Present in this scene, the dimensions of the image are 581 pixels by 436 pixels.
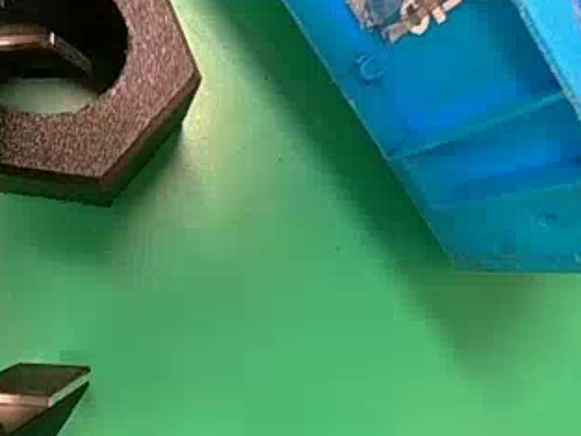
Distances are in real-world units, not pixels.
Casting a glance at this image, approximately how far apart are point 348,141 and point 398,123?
0.091 ft

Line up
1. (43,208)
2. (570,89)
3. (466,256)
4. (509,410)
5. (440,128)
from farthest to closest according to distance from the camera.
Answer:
(509,410), (466,256), (440,128), (43,208), (570,89)

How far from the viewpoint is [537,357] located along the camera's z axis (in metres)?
0.250

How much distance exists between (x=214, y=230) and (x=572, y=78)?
0.142 m

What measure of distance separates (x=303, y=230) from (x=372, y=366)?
0.078 meters

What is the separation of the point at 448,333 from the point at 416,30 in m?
0.158

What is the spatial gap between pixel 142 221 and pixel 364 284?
11.3 centimetres

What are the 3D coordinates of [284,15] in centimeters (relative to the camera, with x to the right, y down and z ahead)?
(-0.3, -10.5, 20.8)

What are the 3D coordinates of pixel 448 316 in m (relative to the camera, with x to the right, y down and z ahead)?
(0.089, 0.055, 0.226)

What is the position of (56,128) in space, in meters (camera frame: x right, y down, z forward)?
(-0.068, -0.026, 0.115)

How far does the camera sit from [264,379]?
182mm

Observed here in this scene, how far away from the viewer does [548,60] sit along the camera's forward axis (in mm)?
123

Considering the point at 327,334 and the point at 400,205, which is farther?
the point at 400,205

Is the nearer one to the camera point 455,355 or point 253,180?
point 253,180

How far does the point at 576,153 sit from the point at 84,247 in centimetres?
18.8

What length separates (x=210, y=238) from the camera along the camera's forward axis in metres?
0.180

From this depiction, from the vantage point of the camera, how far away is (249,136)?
0.632 ft

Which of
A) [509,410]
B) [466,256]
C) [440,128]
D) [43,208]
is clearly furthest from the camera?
[509,410]

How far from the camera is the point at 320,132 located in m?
0.208

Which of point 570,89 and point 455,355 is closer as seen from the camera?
point 570,89

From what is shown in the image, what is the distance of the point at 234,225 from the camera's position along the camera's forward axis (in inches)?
7.27

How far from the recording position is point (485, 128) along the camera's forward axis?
0.533 feet

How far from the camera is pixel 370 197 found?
0.707 ft
